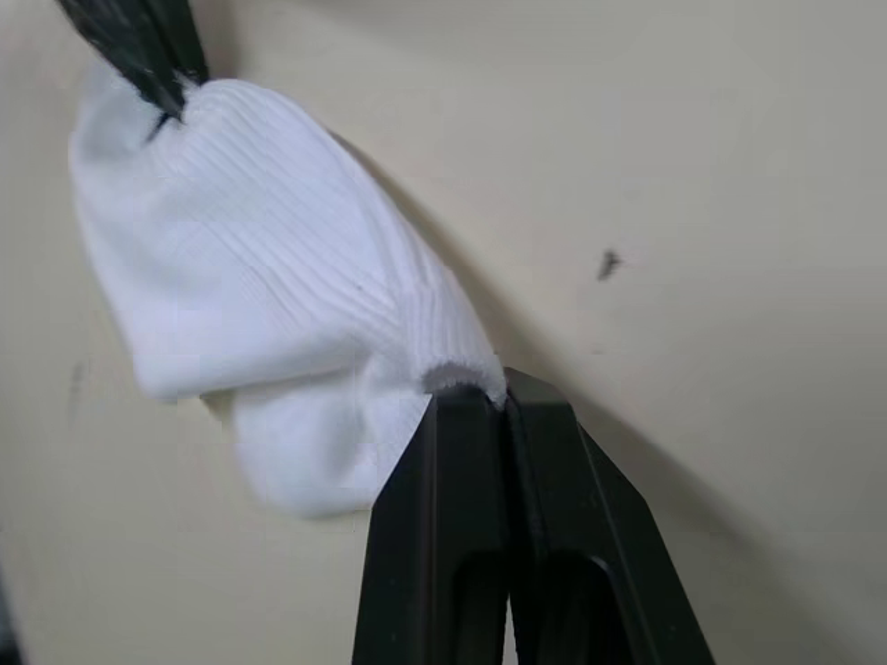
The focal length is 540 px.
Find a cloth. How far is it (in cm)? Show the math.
Position in the image: (259, 269)
Endpoints: (135, 371), (369, 176)
Apparent span = √((369 − 135)² + (371 − 176)²) = 305 px
True span ≈ 7.8 cm
Distance = focal length × true span / apparent span = 540 × 7.8 / 305 = 13.8 cm
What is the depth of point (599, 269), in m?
0.108
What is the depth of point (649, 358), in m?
0.099
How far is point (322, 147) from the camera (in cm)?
13.6
